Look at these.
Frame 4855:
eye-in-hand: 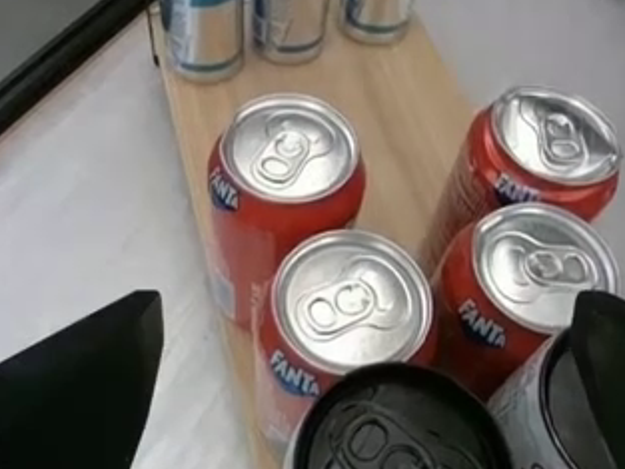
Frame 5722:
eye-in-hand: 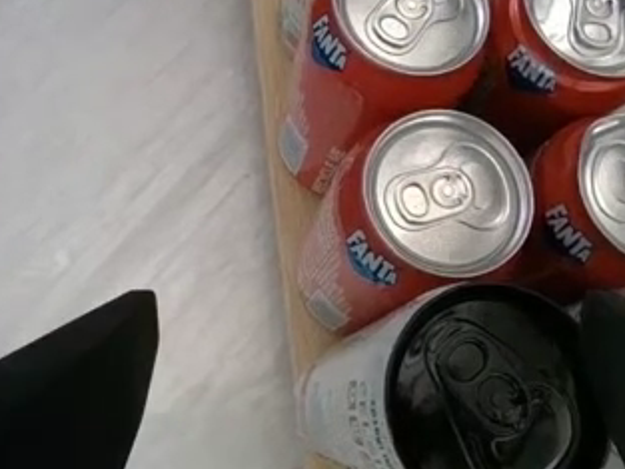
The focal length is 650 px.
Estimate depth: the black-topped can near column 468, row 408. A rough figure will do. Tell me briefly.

148mm, roughly.

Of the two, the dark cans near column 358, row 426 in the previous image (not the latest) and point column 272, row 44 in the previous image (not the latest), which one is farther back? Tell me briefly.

Looks like point column 272, row 44 in the previous image (not the latest).

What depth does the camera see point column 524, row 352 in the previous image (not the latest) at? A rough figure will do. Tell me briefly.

The camera is 224mm from point column 524, row 352 in the previous image (not the latest).

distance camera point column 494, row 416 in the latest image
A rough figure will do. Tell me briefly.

Point column 494, row 416 in the latest image sits about 149mm away.

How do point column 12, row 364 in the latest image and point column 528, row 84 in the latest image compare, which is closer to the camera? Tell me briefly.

Point column 12, row 364 in the latest image is closer to the camera.

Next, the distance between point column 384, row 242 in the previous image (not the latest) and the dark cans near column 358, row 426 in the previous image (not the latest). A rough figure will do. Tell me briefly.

About 80mm, straight-line.

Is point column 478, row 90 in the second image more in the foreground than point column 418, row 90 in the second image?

No.

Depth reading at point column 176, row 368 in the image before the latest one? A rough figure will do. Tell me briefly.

Around 369mm.

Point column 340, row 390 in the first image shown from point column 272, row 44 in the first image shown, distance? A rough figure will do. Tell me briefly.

Roughly 312mm.

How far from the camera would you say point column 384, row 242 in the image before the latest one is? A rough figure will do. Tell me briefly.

Roughly 229mm from the viewpoint.

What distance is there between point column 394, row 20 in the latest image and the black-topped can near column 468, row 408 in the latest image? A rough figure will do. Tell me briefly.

~127mm

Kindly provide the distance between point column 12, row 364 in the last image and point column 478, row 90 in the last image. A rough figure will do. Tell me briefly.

approx 207mm

